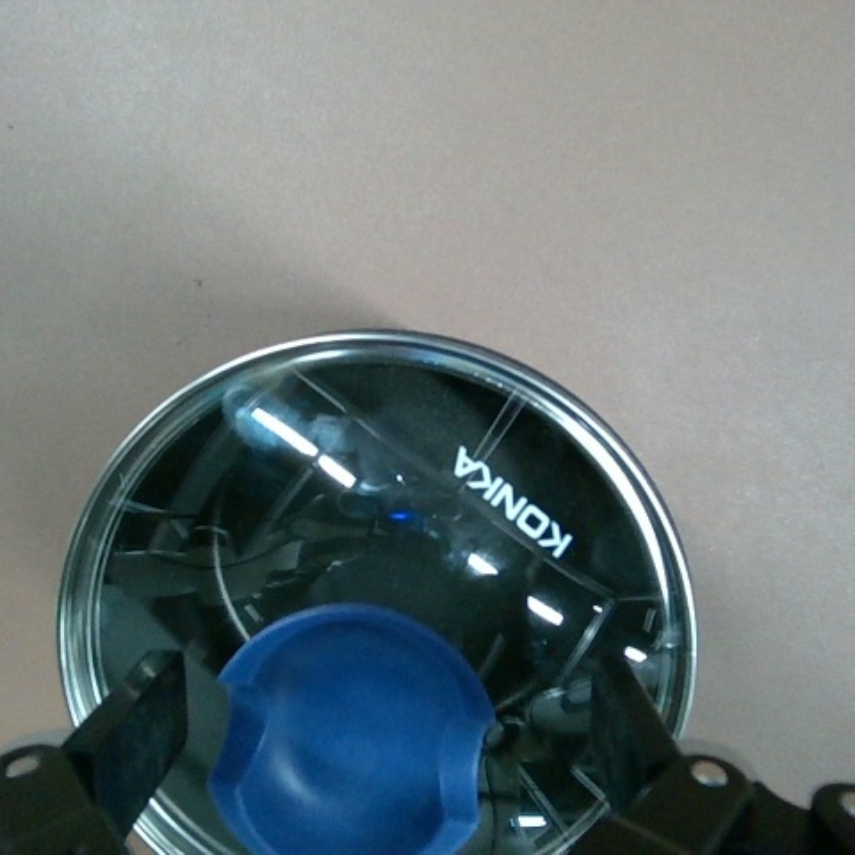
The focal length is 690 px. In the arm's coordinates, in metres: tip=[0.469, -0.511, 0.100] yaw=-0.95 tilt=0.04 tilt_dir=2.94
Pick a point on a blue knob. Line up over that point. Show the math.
Blue knob: at (341, 684)
Going straight down, the gripper lands at: (389, 696)
Error right in the image ≈ -0.008 m
Error up in the image ≈ 0.013 m
Image right, in the arm's axes = (cos(yaw), sin(yaw)) = (cos(-0.95), sin(-0.95)) = (0.582, -0.813)
Image up, in the arm's axes = (-sin(yaw), cos(yaw)) = (0.813, 0.582)
Move = error right × image right + error up × image up = -0.008 × (0.582, -0.813) + 0.013 × (0.813, 0.582) = (0.006, 0.014) m
New position = tip + move = (0.469, -0.511) + (0.006, 0.014) = (0.475, -0.497) m
Length of the move = √(0.006² + 0.014²) = 0.015 m
Already lined up (within 0.02 m)? 0.015 < 0.02, so yes
